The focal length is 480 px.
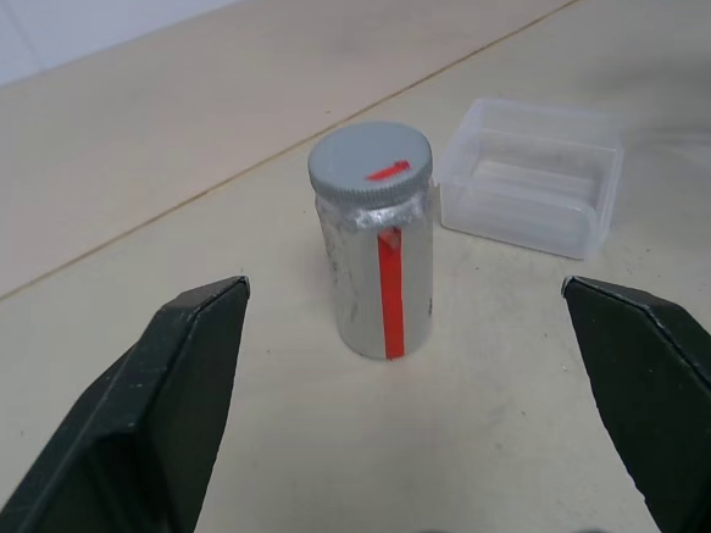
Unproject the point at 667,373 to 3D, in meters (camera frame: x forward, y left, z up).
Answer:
(0.069, -0.046, -0.016)

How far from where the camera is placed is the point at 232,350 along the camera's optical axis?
0.297 feet

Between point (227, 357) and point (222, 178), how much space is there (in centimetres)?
29.0

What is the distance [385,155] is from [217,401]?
0.432 feet

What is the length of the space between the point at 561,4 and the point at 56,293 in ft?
1.862

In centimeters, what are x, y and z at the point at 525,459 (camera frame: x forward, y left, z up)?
(19.7, -7.0, -8.0)

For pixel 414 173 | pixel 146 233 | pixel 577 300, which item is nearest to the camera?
pixel 577 300

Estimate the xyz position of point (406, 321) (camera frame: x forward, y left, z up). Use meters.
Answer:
(0.225, -0.024, -0.026)

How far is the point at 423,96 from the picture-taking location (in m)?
0.412

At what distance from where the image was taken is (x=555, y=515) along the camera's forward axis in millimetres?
180

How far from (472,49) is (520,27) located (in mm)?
72

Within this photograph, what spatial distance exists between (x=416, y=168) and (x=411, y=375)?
0.102m

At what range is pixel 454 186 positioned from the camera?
287 mm

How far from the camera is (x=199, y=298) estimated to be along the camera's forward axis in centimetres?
8.4

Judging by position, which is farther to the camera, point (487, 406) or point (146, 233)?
point (146, 233)

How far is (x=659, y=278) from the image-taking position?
255 millimetres

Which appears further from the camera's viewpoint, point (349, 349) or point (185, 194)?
point (185, 194)

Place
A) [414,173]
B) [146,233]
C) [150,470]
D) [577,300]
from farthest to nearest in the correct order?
[146,233] > [414,173] > [577,300] > [150,470]

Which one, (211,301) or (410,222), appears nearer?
(211,301)

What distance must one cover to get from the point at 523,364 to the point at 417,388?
53mm

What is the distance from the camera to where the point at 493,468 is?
0.195 metres

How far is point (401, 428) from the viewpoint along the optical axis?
21.2 cm

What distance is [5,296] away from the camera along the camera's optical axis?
295 millimetres
